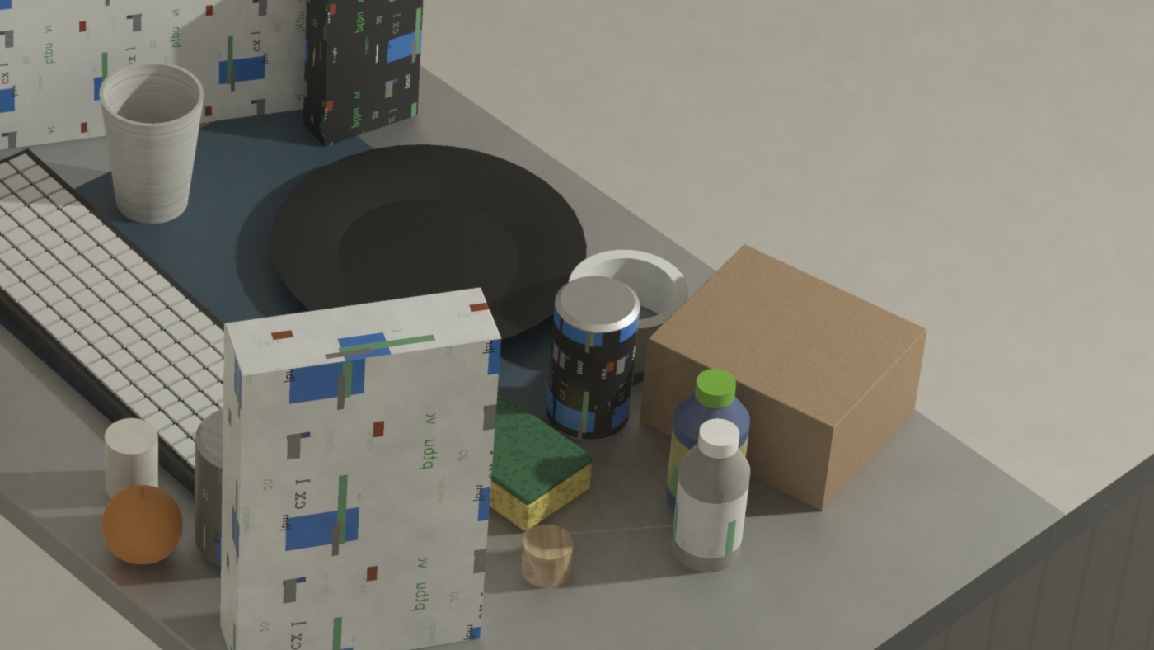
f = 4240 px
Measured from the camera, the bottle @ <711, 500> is 3.19 m away.
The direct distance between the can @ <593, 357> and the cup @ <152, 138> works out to 0.43 m.
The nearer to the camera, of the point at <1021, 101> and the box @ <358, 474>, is the box @ <358, 474>.
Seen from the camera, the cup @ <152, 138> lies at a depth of 3.43 m.
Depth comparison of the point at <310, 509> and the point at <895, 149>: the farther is the point at <895, 149>.
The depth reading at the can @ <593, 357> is 3.28 m.
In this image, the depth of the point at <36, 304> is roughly 3.40 m.
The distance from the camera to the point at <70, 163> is 3.56 m.
